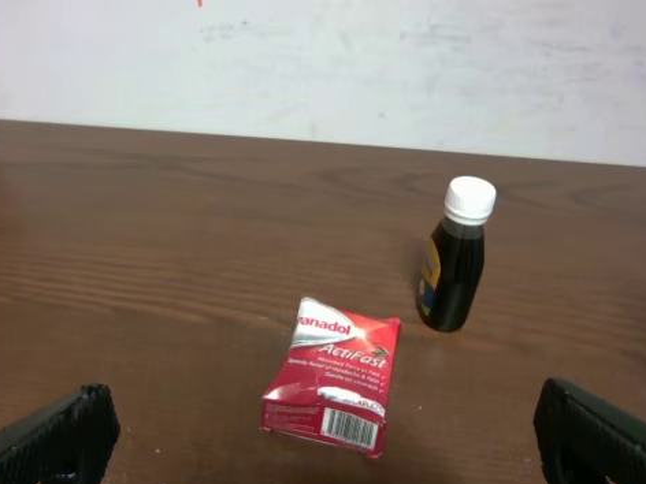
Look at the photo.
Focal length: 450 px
How far do the fingertips need to slide left or right to match up with the packet seen at x=333, y=376 (cm)? 1.0 centimetres to the right.
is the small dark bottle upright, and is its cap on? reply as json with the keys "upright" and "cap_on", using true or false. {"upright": true, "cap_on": true}
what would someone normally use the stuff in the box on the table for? it's normally taken to relieve pain, like a headache.
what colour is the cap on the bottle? white
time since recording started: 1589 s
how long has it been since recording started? 1589 s
